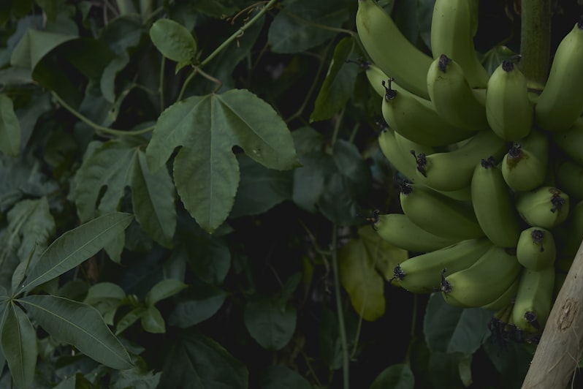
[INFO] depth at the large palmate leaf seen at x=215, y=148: 1.50 m
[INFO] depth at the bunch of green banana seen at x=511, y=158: 1.23 m
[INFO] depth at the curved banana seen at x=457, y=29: 1.28 m
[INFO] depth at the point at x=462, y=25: 1.28 m
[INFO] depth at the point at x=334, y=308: 1.84 m
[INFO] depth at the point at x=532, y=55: 1.37 m
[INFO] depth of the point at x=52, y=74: 1.84 m
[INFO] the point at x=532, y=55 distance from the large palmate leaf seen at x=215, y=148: 0.42 m
